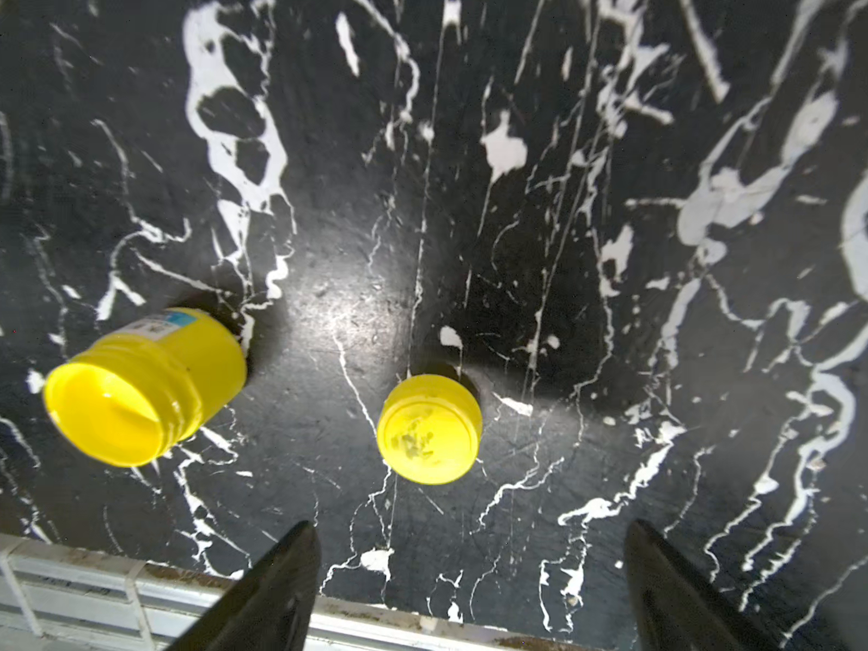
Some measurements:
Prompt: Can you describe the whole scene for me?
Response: A camera looks down on a black surface with white, marble-like veins. A yellow open container lies tipped over on the left, and a smaller round yellow object sits near the middle. Two dark gripper fingers poke in at the bottom, where a white slatted or gridded item runs along the edge.

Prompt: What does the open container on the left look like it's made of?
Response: Yellow plastic

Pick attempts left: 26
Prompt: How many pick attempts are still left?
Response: 26 pick attempts

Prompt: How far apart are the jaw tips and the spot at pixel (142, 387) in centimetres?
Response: 9.1

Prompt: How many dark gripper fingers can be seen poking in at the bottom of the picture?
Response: Two

